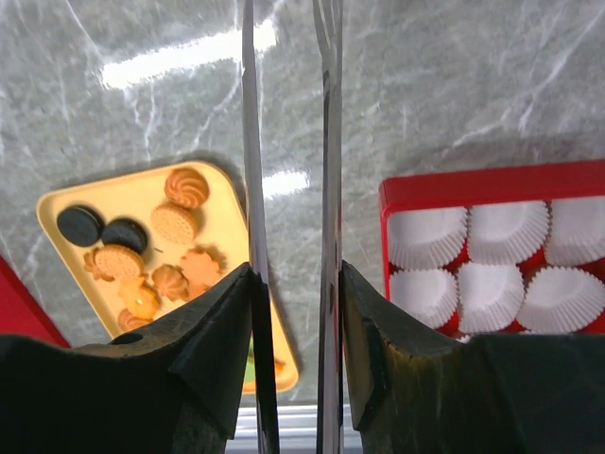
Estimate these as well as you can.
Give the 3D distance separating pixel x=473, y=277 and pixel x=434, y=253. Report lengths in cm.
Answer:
4.6 cm
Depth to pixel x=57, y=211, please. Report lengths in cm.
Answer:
39.0 cm
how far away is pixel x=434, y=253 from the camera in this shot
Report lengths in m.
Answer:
0.345 m
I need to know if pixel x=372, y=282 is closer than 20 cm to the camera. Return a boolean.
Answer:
false
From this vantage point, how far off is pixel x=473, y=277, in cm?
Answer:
35.1 cm
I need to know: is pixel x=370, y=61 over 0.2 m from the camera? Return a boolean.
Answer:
true
